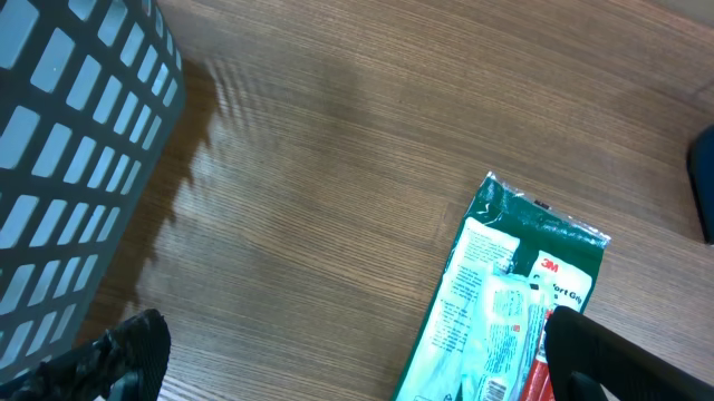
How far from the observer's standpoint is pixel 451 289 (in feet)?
1.012

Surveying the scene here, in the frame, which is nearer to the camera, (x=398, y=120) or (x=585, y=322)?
(x=585, y=322)

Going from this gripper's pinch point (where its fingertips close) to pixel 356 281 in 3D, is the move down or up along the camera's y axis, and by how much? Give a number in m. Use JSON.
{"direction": "down", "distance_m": 0.037}

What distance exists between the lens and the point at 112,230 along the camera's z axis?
263 mm

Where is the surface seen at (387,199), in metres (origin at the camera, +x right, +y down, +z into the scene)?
(0.027, -0.001, 0.330)

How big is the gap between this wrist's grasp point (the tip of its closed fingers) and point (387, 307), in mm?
232

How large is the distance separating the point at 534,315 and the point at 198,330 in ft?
0.899

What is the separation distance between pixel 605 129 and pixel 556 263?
0.151 meters

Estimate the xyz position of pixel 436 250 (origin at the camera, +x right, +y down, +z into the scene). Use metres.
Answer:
(0.071, 0.044, 0.328)

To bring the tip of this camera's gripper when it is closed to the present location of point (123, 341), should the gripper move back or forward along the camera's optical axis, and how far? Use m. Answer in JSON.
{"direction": "back", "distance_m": 0.020}

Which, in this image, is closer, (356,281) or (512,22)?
(356,281)

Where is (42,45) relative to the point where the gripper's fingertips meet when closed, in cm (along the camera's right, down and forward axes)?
(-12.8, -9.8, 5.2)

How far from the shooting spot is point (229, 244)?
0.311 metres

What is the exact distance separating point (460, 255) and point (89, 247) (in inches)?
10.98

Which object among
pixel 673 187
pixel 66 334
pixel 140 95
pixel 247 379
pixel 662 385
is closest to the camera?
pixel 662 385

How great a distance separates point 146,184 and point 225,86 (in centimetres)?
11.1

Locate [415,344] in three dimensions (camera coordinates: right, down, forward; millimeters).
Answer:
(48, 121, 304)

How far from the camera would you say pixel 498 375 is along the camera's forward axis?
28.3 centimetres

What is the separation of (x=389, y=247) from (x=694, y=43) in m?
0.397

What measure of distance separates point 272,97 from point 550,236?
11.22 inches

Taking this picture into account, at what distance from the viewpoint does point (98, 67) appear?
0.602ft

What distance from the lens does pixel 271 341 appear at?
30.4 centimetres

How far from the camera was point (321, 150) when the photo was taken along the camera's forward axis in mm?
330

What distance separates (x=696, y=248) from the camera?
354 millimetres

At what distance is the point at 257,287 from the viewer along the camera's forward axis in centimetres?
30.9

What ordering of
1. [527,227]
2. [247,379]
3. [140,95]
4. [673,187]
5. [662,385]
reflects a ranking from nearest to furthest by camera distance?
[662,385], [140,95], [247,379], [527,227], [673,187]

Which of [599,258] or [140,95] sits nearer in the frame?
[140,95]
